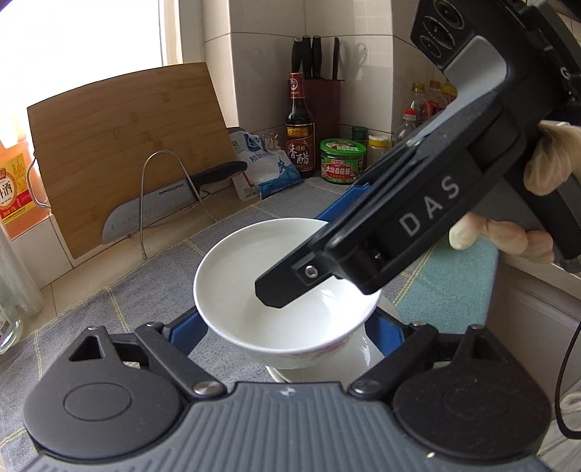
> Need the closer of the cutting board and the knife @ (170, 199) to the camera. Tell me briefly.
The cutting board.
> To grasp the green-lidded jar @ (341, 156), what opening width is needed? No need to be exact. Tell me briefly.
That'd be about 0.09 m.
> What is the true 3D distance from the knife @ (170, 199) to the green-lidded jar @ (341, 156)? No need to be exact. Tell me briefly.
Around 0.35 m, point to point.
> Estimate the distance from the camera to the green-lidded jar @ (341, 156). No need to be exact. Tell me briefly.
Estimated at 0.55 m.
